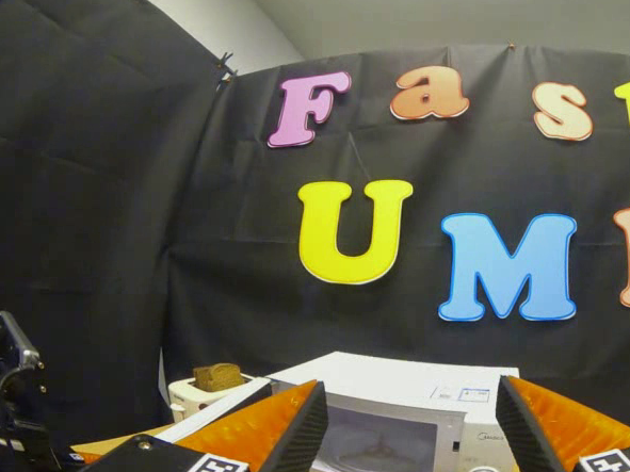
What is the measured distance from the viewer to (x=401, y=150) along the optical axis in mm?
947

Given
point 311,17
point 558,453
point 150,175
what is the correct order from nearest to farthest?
1. point 558,453
2. point 150,175
3. point 311,17

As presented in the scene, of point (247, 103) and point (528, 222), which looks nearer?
point (528, 222)

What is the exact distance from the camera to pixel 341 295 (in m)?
0.94

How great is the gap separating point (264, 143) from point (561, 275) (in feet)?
3.41

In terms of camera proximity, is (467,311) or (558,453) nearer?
(558,453)

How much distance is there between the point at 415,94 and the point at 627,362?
110.1 cm

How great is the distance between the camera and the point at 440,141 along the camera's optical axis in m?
0.90

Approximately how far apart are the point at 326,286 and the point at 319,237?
15.9 centimetres

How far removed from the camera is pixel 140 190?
112.2cm

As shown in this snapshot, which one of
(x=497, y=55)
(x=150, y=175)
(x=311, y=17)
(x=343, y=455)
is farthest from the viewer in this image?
(x=311, y=17)

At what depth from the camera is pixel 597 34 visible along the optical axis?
53.05 inches

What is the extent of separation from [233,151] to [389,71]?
0.63 metres

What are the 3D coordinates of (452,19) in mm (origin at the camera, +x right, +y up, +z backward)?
(831, 1760, -1819)

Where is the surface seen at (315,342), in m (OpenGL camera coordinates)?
(-0.012, -0.343, -0.939)

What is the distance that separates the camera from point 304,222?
1.01m

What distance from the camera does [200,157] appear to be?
3.986 feet

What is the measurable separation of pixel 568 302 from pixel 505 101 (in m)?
0.70

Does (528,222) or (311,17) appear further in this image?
(311,17)

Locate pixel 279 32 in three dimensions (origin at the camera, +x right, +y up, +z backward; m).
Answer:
(-0.407, 1.816, -2.293)

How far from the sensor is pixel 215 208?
1.12 meters

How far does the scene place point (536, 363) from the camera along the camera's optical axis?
662mm

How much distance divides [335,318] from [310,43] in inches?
100.66
